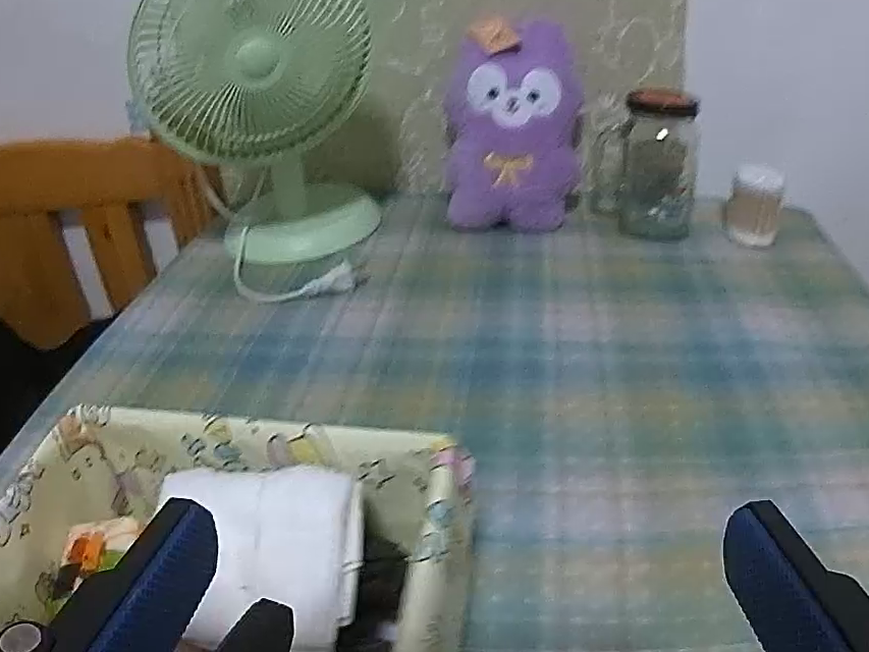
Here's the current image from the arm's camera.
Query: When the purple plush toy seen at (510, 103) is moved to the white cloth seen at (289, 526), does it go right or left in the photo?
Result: left
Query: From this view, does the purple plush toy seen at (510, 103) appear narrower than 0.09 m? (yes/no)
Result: no
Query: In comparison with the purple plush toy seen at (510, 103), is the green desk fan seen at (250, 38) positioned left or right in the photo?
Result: left
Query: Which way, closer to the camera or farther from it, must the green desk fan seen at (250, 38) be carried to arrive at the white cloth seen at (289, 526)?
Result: closer
